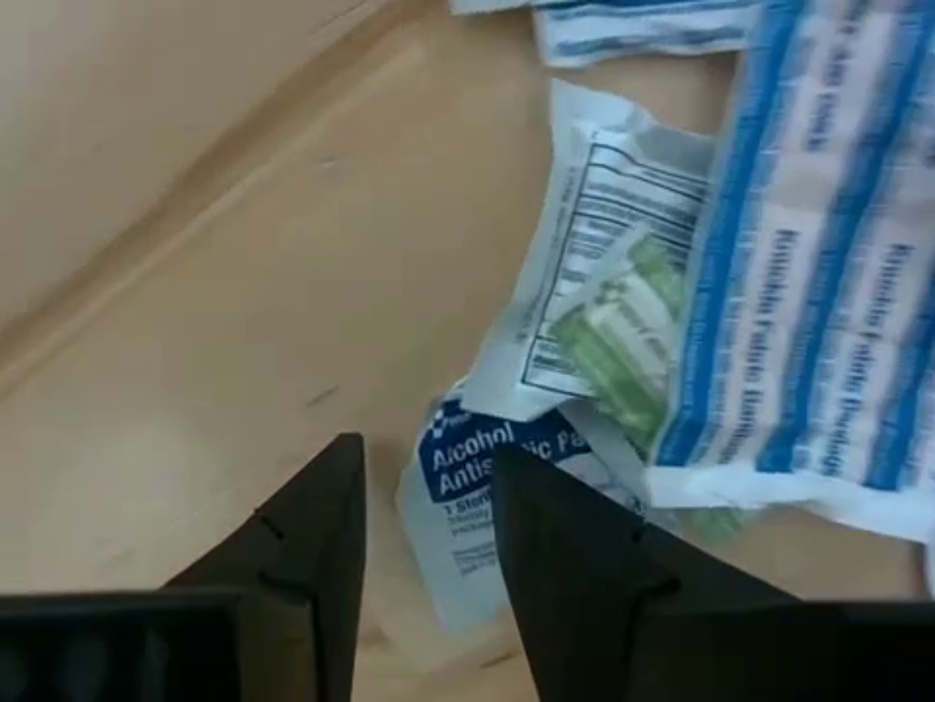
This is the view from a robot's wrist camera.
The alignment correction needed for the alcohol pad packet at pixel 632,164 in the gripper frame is one inch right and two inches up.
